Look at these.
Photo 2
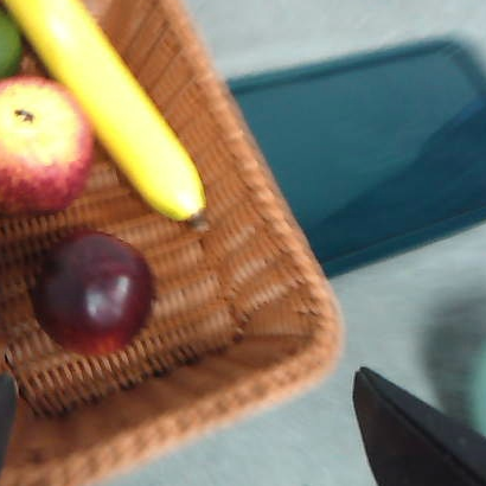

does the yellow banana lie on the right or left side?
left
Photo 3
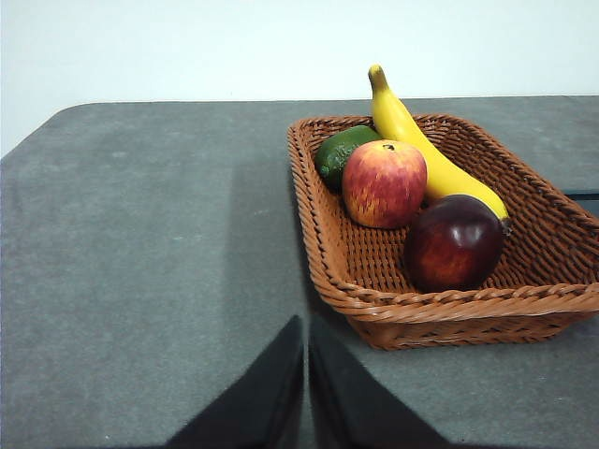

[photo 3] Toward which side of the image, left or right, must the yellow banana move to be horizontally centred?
left
